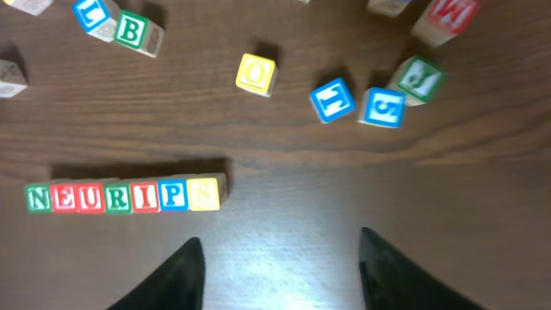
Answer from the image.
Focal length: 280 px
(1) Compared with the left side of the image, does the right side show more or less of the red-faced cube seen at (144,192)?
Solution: less
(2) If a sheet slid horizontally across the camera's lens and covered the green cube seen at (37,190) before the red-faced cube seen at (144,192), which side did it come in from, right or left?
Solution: left
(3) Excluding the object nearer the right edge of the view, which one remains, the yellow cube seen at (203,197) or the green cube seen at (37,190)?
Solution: the green cube
